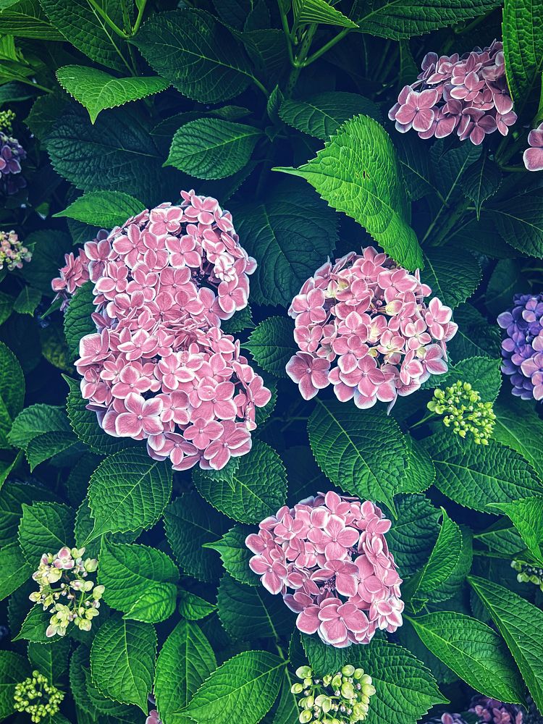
(1) I'm wondering whether the purple hydrangea flower at (458, 97) is less wide than 0.24 m.
Options: No | Yes
Solution: Yes
(2) Longest side of the midrib of leaf at (355, 448) — how long?
Options: 0.122 m | 0.226 m
Solution: 0.122 m
(3) the pale green flower cluster at (67, 589) how wide
Options: 0.011 m | 0.076 m | 0.040 m | 0.021 m
Solution: 0.076 m
